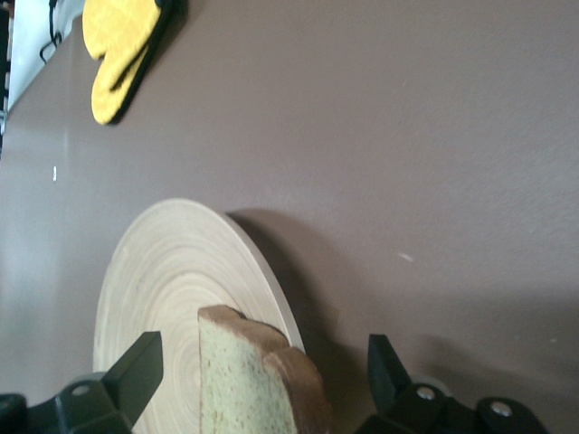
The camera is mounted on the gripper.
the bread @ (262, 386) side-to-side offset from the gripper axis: left by 0.3 centimetres
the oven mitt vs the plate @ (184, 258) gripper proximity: the plate
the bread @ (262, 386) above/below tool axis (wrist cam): down by 2.1 centimetres
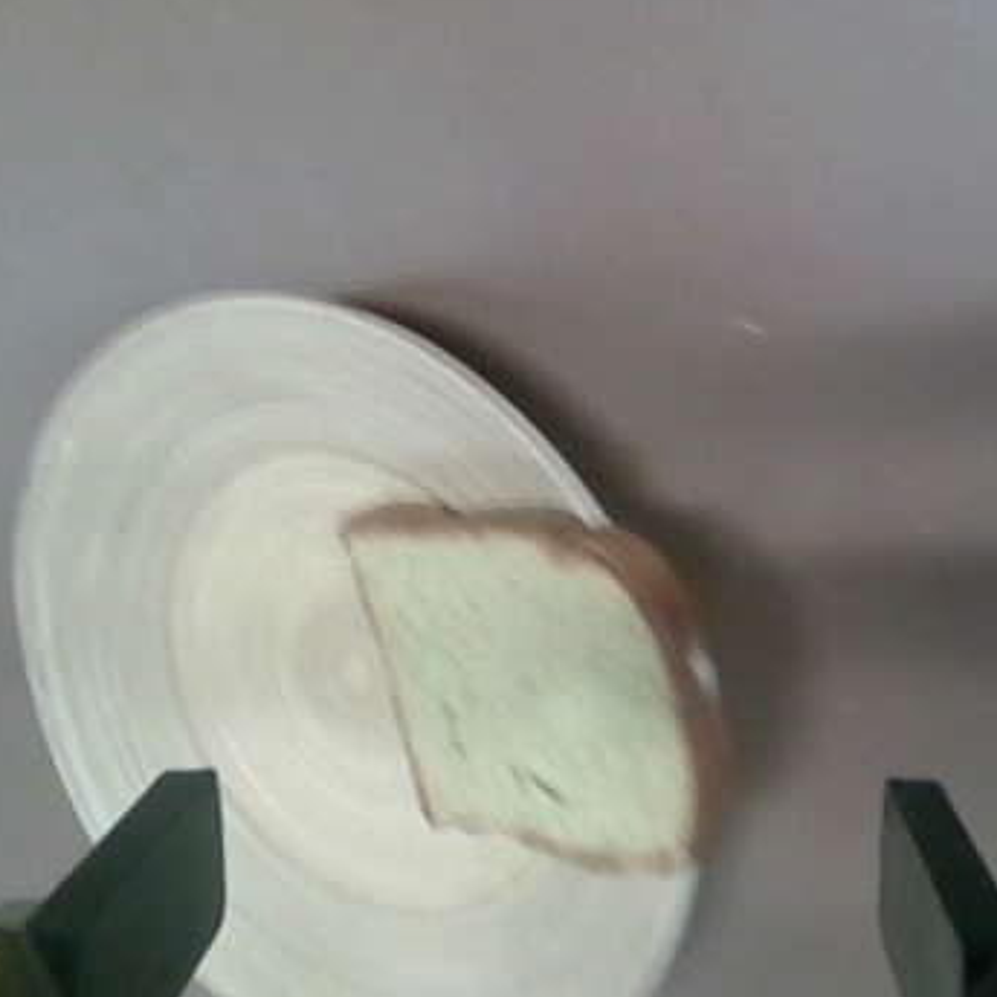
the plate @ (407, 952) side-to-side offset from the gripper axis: left by 7.5 centimetres
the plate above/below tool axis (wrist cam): down by 18.4 centimetres
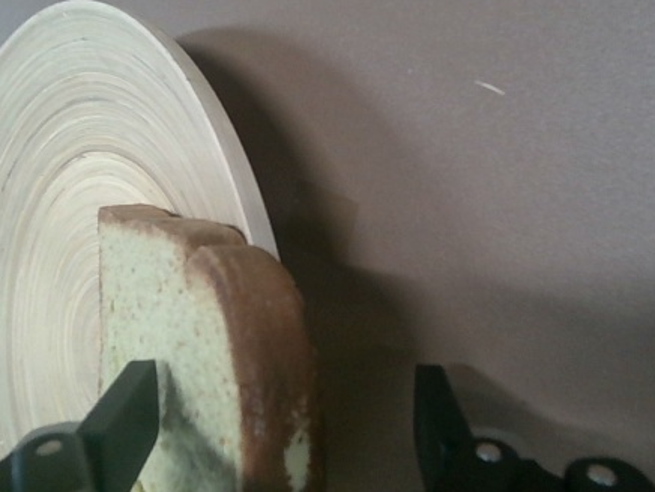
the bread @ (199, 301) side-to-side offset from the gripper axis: left by 1.8 centimetres
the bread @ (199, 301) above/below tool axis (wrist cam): up by 3.7 centimetres
